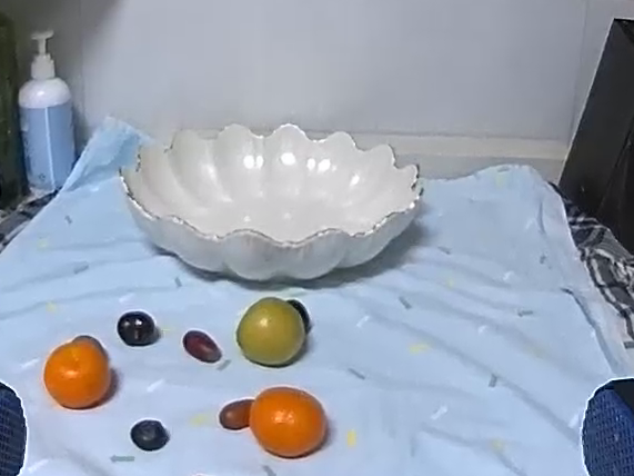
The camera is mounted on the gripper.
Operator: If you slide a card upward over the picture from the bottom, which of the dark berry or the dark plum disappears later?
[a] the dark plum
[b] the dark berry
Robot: a
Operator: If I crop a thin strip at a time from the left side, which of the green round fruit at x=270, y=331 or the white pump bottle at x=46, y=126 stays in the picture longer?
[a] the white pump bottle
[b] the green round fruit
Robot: b
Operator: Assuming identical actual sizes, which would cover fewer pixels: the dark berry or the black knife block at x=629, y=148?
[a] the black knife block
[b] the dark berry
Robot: a
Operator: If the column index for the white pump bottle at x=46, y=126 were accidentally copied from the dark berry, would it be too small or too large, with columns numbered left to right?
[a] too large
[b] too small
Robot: a
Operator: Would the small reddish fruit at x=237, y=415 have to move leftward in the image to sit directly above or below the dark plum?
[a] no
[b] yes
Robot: b
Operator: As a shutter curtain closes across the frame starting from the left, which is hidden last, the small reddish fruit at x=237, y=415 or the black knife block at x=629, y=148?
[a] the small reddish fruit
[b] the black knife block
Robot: b
